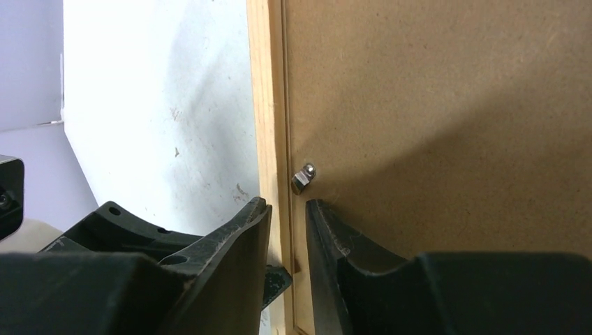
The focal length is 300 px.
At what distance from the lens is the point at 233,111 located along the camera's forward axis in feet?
0.644

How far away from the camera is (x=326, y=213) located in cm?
11.8

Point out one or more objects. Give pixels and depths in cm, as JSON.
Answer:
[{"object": "backing board", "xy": [454, 105], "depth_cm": 9.5}, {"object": "rail", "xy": [265, 105], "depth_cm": 15.3}]

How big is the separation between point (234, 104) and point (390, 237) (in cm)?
12.4

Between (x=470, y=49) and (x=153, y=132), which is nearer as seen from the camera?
(x=470, y=49)

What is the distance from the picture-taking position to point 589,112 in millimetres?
75

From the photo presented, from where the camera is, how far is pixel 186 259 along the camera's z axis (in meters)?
0.073

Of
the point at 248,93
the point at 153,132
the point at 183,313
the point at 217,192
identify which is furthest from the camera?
the point at 153,132

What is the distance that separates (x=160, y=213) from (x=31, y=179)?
17.97 inches

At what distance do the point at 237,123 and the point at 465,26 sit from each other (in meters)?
0.140

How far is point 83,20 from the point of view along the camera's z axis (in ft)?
1.190

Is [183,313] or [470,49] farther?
[470,49]

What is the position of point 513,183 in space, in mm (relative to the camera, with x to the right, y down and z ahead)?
(66, 5, 89)

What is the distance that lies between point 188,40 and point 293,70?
0.109 m

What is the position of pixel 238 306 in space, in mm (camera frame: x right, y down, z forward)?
(-15, 37, 80)

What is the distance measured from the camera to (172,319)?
1.81 inches

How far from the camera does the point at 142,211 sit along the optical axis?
41.4cm

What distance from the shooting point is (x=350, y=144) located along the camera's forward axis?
5.07 inches
